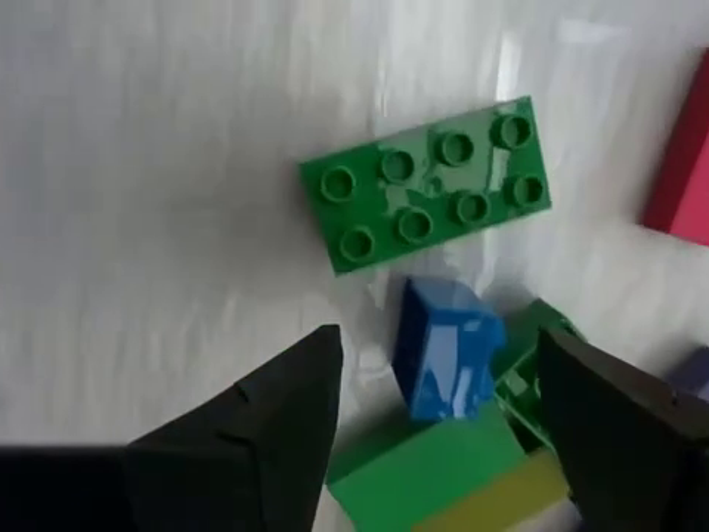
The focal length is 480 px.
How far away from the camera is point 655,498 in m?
0.066

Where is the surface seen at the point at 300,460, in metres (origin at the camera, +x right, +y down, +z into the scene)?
(-0.008, 0.030, 0.075)

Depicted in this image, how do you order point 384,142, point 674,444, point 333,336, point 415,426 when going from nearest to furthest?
1. point 674,444
2. point 333,336
3. point 384,142
4. point 415,426

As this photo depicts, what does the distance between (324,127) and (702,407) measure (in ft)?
0.372

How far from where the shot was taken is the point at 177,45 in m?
0.133

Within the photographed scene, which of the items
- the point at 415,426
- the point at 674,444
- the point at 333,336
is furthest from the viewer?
the point at 415,426

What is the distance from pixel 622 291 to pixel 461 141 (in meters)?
0.085

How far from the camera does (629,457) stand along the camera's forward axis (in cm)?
7.2

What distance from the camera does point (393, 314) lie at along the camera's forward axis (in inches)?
6.12

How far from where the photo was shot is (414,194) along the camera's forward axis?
0.128 meters

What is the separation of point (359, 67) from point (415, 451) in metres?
0.117

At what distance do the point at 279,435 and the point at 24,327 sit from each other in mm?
119

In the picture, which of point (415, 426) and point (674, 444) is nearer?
point (674, 444)

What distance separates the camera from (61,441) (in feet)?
0.517

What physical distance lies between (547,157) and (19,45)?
5.89 inches

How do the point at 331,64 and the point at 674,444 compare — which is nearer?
the point at 674,444

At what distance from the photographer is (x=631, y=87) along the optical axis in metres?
0.143

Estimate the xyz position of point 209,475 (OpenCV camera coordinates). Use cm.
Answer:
(-1.4, 2.1, 4.9)

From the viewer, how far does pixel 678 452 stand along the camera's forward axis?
0.060 metres

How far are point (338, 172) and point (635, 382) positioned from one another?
84 millimetres

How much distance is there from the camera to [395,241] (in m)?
0.131

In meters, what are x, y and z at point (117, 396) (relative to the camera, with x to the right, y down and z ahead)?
(-0.073, 0.041, 0.156)

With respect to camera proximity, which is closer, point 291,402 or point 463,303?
point 291,402
